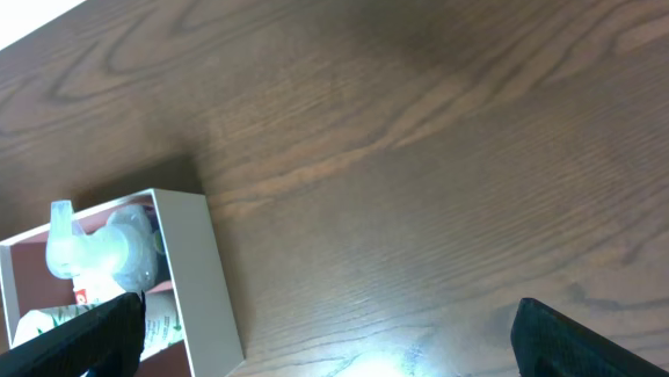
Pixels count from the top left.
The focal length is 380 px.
nearest pick (the surface at (171,252), the surface at (218,181)) ... the surface at (171,252)
nearest pick (the surface at (486,183), the surface at (230,63)) ... the surface at (486,183)
real distance the surface at (486,183) to the surface at (351,321) ... 19 centimeters
the surface at (351,321) camera distance ... 38 centimeters
lens-to-surface at (420,136) distance ... 38 centimeters
